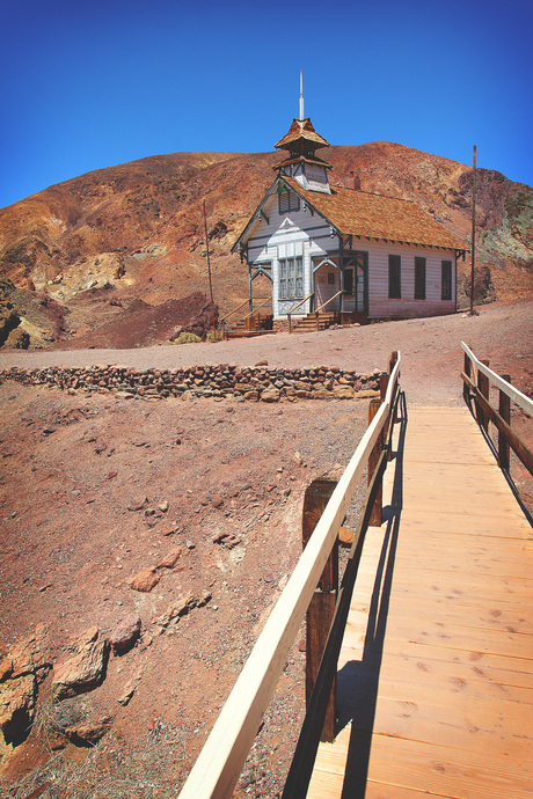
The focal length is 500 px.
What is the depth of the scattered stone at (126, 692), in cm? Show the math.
Endpoints: (137, 679), (122, 706)
Real span: about 34.1 cm
Apparent span = sqrt((137 - 122)^2 + (706 - 679)^2) = 31 px
Depth = focal length * real span / apparent span = 500 * 34.1 / 31 = 550.0 cm
